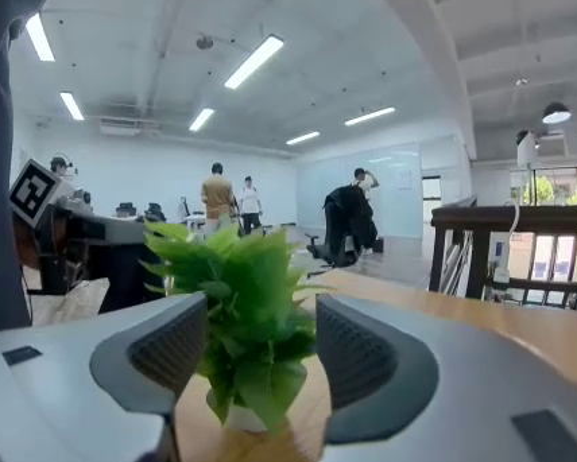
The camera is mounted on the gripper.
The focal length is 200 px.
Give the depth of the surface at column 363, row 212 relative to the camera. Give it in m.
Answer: about 2.07m
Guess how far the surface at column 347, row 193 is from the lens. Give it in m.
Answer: about 2.00m
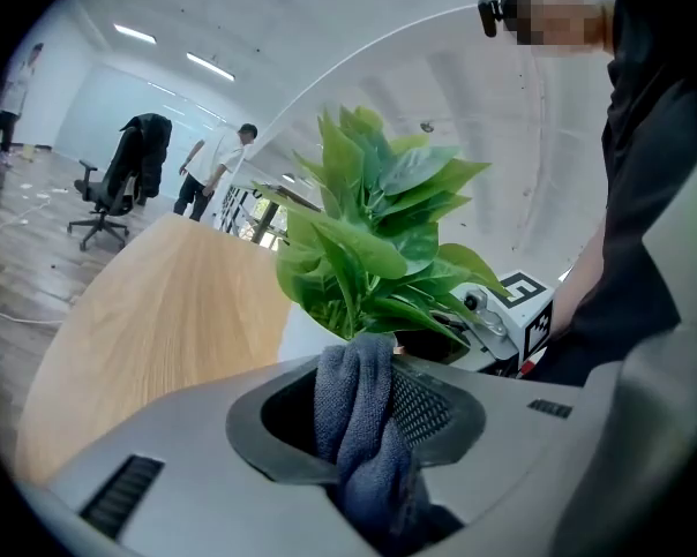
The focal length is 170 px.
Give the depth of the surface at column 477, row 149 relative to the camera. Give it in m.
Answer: about 2.25m
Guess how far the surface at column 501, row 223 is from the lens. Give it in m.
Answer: about 3.72m
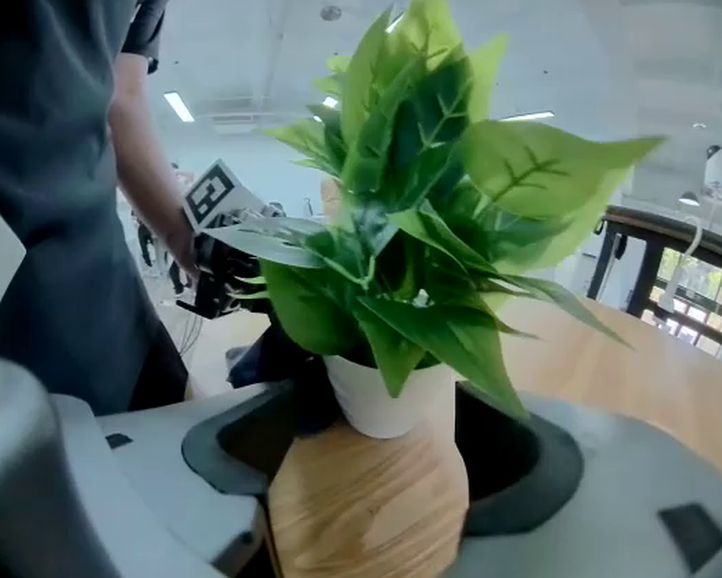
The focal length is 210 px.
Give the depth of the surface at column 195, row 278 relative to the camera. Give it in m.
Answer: about 0.21m
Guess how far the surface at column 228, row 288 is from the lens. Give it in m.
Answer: about 0.20m
